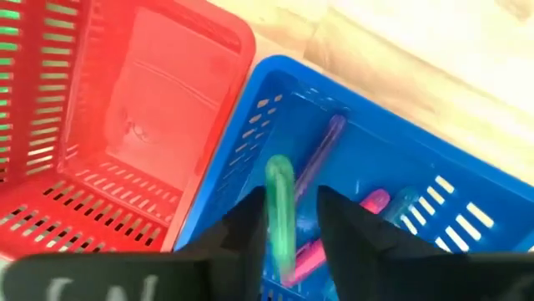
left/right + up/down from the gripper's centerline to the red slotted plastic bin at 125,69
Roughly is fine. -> Left by 0.09 m, then up by 0.05 m
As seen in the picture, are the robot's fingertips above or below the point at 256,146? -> Below
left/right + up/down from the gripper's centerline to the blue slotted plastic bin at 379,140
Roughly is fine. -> Right by 0.05 m, then up by 0.01 m
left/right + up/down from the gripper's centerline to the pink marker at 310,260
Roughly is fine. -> Right by 0.02 m, then down by 0.06 m
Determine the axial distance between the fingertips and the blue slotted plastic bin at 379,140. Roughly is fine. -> About 0.04 m
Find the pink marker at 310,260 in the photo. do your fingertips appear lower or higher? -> Higher
